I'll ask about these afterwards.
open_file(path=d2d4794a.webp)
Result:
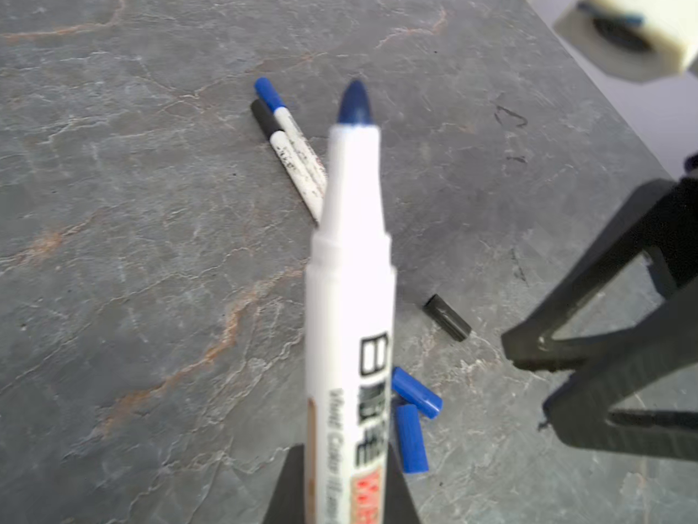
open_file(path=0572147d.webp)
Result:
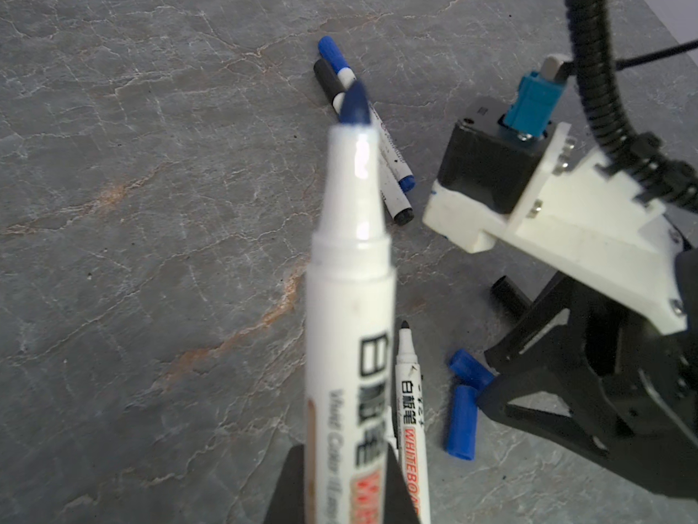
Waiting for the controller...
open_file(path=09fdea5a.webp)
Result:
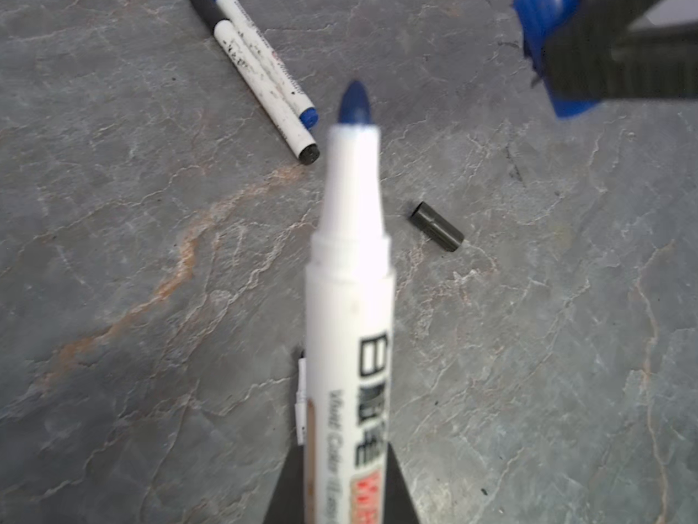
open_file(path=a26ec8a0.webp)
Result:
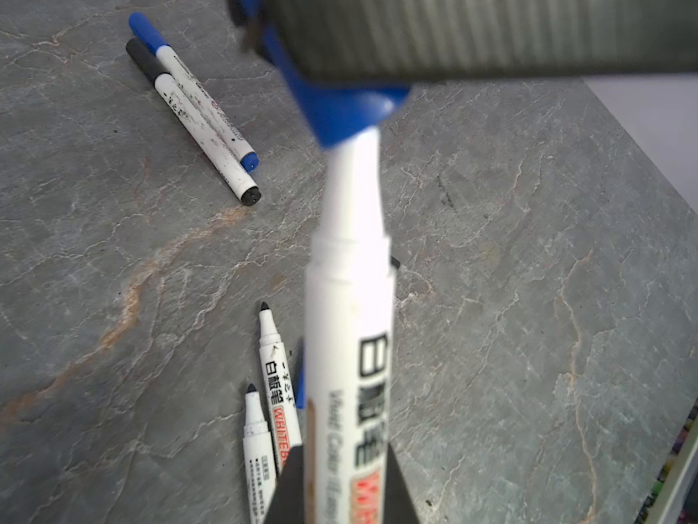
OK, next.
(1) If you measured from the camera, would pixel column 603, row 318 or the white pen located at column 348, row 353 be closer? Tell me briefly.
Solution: The white pen located at column 348, row 353 is nearer.
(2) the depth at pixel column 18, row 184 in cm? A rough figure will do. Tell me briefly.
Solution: The camera is 19 centimetres from pixel column 18, row 184.
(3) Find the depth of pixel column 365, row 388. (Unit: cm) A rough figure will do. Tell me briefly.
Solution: 5 centimetres or so.
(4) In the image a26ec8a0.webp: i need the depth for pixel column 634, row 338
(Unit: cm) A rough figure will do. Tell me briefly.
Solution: Pixel column 634, row 338 sits about 34 centimetres away.
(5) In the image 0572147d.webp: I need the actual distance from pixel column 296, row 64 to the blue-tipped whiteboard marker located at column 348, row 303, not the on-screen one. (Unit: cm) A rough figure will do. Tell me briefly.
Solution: Around 28 centimetres.
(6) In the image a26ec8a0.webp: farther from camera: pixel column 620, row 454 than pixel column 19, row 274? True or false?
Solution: True.
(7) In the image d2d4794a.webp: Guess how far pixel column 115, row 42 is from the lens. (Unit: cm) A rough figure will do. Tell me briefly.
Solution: I'd estimate 29 centimetres.
